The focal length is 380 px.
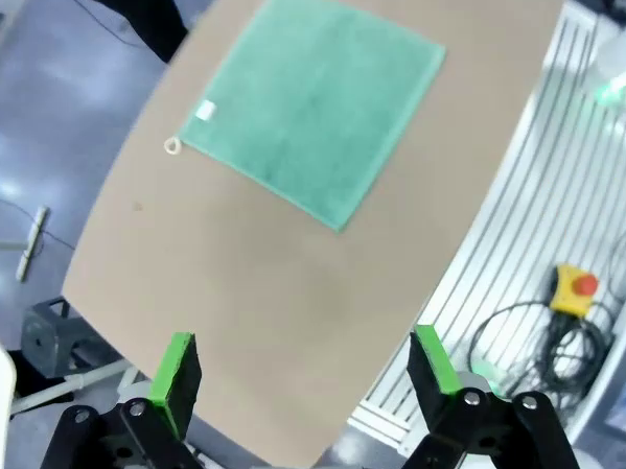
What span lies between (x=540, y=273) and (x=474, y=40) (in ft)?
1.416

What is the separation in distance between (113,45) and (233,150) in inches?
70.61

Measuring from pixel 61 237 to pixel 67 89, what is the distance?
89.5cm

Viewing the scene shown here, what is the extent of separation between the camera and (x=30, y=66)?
6.334ft

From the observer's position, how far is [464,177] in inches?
20.73

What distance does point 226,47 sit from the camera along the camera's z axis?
24.25 inches

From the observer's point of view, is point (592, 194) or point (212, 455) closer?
point (592, 194)

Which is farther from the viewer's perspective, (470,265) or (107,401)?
(107,401)

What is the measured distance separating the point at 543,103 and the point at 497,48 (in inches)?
7.59

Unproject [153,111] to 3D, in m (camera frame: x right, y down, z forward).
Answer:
(-0.297, -0.230, 0.638)

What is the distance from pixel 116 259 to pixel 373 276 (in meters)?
0.461

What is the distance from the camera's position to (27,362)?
135.9 centimetres

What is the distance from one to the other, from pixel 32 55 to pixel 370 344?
112.95 inches

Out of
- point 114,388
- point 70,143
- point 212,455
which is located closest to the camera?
point 212,455

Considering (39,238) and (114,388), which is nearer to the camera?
(114,388)

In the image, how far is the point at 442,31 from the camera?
54.2 centimetres

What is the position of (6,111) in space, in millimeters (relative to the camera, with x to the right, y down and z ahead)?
(-2169, -880, 1955)

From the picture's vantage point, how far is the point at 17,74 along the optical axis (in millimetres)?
1964

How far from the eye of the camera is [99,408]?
5.432ft

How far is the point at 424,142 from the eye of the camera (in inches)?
21.30

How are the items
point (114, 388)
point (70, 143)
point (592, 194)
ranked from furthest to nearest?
1. point (70, 143)
2. point (114, 388)
3. point (592, 194)

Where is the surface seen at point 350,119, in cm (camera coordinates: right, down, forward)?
(5.8, -17.7, 56.4)

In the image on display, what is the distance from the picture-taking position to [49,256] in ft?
5.809
